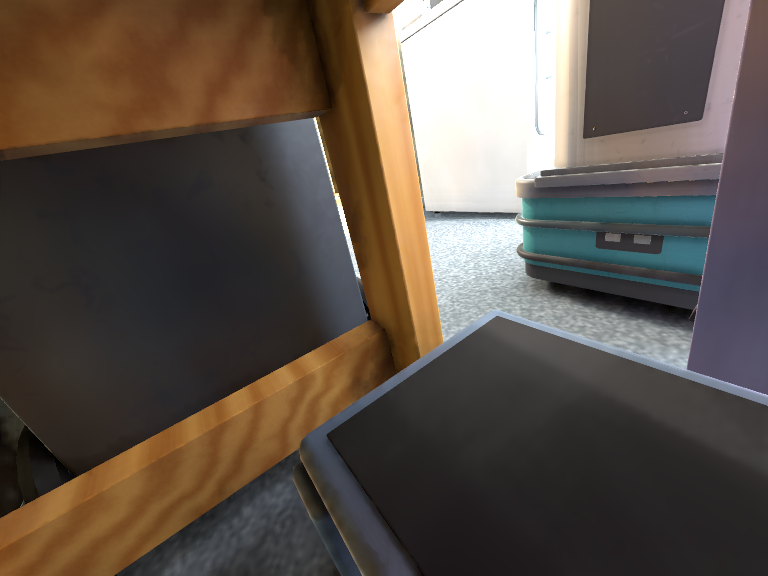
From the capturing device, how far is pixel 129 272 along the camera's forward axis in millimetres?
307

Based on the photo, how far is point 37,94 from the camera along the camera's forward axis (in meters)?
0.181

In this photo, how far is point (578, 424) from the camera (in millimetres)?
174

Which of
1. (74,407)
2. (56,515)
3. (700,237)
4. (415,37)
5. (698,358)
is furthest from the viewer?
(415,37)

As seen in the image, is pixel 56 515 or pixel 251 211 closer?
pixel 56 515

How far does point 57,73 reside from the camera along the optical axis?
0.603 feet

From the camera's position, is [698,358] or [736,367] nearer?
[736,367]

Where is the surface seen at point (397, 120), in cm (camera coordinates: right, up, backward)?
(1.2, 14.4, -25.9)

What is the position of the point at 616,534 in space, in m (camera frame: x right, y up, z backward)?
(0.098, -0.104, -0.127)

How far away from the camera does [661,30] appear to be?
15.95 inches

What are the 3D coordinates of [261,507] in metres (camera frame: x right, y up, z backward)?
(-0.161, -0.288, -0.395)

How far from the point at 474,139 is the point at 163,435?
152.3 centimetres

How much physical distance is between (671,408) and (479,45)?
1.496 meters

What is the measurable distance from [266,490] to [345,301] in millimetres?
282

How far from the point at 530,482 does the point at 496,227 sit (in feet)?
4.198

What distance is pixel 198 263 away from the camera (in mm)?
340

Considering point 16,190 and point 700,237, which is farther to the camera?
point 700,237

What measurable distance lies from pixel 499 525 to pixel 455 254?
1.019 meters

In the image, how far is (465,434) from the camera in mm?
184

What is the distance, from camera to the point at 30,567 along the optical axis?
228mm

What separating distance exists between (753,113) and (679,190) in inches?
12.19

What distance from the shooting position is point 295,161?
37.6cm

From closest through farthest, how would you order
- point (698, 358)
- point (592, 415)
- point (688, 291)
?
point (592, 415) → point (698, 358) → point (688, 291)
